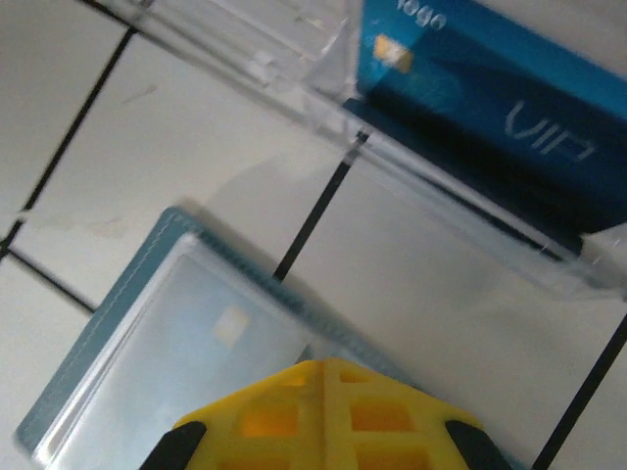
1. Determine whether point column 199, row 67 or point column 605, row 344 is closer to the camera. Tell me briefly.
Going with point column 605, row 344.
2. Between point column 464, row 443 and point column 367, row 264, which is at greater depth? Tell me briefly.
Point column 367, row 264.
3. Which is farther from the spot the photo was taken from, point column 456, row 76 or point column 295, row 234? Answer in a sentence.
I think point column 295, row 234.
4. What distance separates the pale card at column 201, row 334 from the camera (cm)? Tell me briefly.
12.5 cm or so.
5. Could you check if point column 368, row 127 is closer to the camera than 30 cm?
Yes
